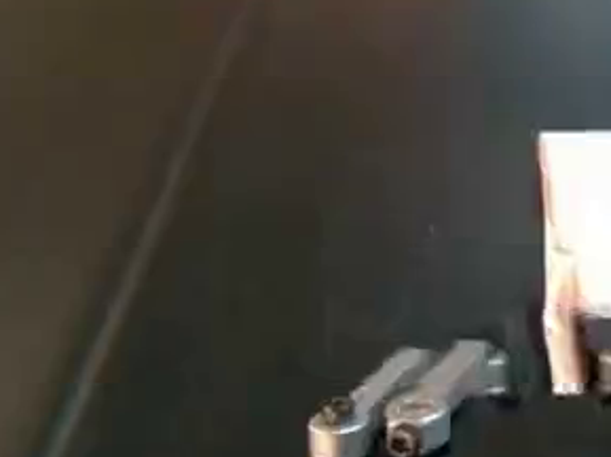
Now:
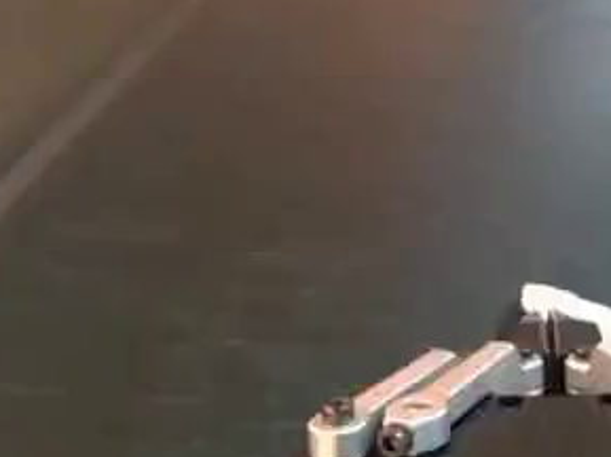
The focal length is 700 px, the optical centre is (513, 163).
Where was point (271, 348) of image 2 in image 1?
[381, 207]
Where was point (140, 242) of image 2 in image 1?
[278, 168]
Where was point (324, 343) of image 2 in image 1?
[412, 199]
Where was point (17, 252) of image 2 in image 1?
[207, 189]
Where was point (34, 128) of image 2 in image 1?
[178, 117]
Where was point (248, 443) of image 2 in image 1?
[385, 255]
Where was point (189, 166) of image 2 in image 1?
[288, 119]
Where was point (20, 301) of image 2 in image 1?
[222, 213]
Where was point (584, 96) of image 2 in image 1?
[548, 13]
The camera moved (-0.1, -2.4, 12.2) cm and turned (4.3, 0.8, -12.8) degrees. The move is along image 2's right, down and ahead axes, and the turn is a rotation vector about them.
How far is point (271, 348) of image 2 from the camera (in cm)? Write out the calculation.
In image 1: (381, 207)
Lens distortion: small
With the camera's turn undone = (381, 207) rotated by (-4.3, -0.8, 12.8) degrees = (358, 228)
Shift in y = 228 − 348 = -120 px
Pixels from centre = 228 − 163 = 65 px
Depth = (focal length × move down − pixels from centre × move ahead) / shift = (700 × (-2.4) − 65 × 12.2) / (-120) = (-1680 − 793) / (-120) = -2473 / (-120) = 20.6 cm
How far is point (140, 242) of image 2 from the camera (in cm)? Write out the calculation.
In image 1: (278, 168)
Lens distortion: small
With the camera's turn undone = (278, 168) rotated by (-4.3, -0.8, 12.8) degrees = (266, 167)
Shift in x = 266 − 140 = 126 px
Pixels from centre = 266 − 513 = -247 px
Depth = (focal length × move right − pixels from centre × move ahead) / shift = (700 × (-0.1) − (-247) × 12.2) / 126 = (-70 − (-3013.4)) / 126 = 2943.4 / 126 = 23.4 cm
